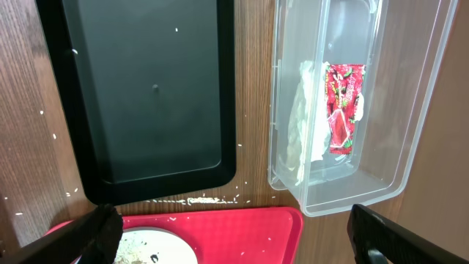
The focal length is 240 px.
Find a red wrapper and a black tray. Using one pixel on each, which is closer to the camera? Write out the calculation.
Red wrapper: pixel (344, 74), depth ≈ 33.5 cm
Black tray: pixel (142, 51), depth ≈ 28.0 cm
Depths: 28.0 < 33.5
Answer: black tray
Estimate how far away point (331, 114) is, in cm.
34.6
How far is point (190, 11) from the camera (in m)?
0.283
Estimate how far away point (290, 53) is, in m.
0.322
